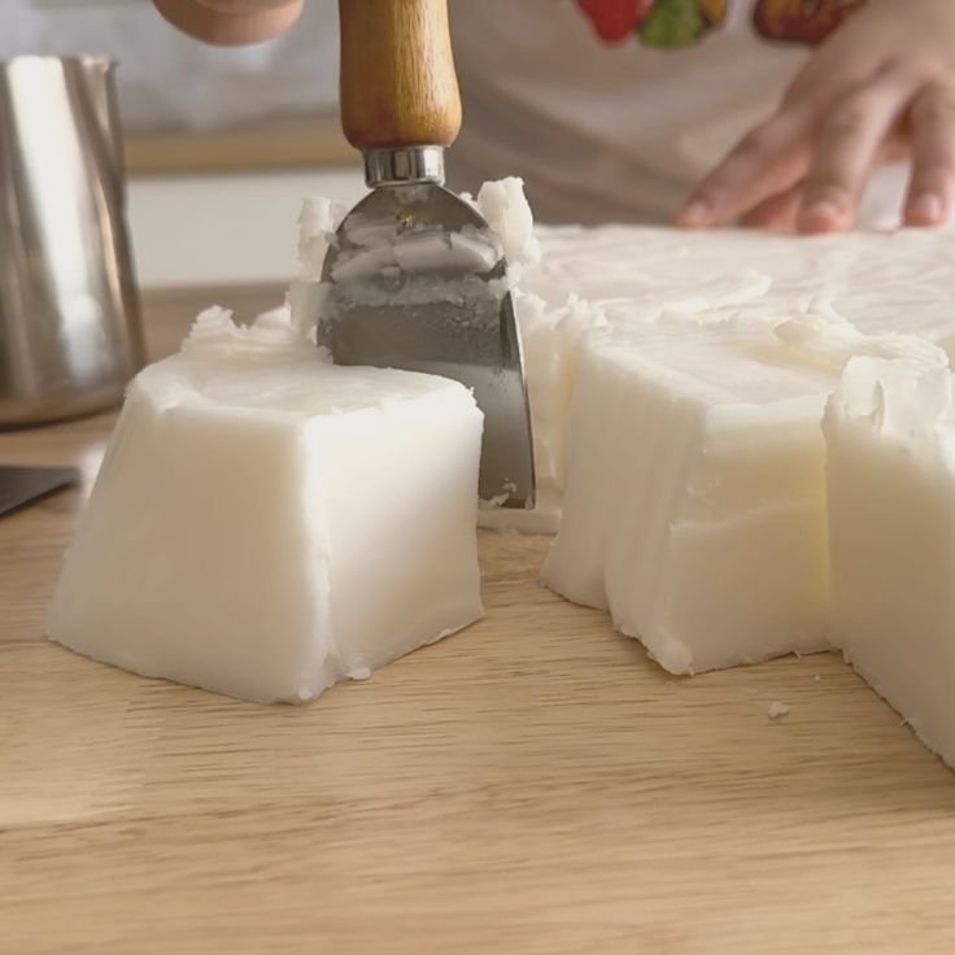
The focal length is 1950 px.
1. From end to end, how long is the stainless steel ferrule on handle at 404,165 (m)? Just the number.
0.018
